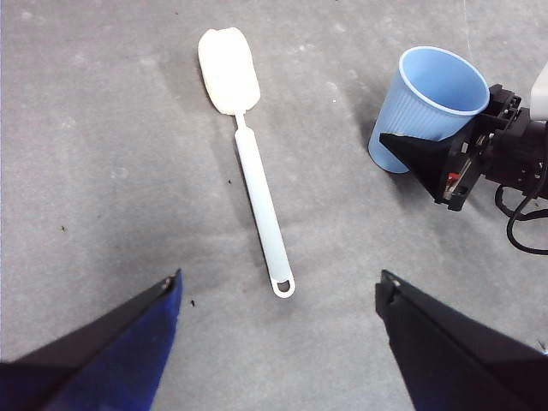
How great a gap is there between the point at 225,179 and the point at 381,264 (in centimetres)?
16.7

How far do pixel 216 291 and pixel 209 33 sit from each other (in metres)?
0.255

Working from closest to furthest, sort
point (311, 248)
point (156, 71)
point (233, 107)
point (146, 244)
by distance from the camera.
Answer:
point (146, 244)
point (311, 248)
point (233, 107)
point (156, 71)

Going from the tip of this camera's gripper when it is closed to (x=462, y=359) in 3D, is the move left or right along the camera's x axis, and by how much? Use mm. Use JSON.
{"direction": "right", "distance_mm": 39}

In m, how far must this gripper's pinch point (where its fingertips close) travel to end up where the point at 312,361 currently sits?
0.202

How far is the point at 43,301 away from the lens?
290 mm

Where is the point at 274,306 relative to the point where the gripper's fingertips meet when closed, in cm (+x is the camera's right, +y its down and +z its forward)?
(-0.5, 5.7, 19.0)

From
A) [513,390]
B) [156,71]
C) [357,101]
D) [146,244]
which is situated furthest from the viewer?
[357,101]

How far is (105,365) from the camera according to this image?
8.4cm

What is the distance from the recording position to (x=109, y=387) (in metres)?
0.086

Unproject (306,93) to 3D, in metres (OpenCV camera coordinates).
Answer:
(0.031, -0.131, 0.451)

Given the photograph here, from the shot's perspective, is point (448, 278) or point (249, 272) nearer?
point (249, 272)

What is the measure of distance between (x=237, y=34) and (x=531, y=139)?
283mm

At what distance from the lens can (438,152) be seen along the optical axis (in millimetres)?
331

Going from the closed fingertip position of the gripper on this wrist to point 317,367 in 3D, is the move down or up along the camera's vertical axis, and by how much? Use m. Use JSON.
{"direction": "down", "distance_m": 0.100}

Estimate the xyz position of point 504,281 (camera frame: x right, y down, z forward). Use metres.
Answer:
(0.218, 0.073, 0.380)

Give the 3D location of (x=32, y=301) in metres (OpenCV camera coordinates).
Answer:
(-0.183, 0.071, 0.288)

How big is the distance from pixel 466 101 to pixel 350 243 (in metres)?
0.165

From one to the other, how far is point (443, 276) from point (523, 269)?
3.61 inches

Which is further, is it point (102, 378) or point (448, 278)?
point (448, 278)

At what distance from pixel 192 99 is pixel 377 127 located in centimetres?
19.5

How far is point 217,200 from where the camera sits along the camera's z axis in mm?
361

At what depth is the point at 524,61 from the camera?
568 mm

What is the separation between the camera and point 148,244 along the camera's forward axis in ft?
1.075

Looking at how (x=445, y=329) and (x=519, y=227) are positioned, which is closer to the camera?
(x=445, y=329)

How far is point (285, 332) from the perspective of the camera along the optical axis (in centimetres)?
31.4

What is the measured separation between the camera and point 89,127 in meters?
0.371
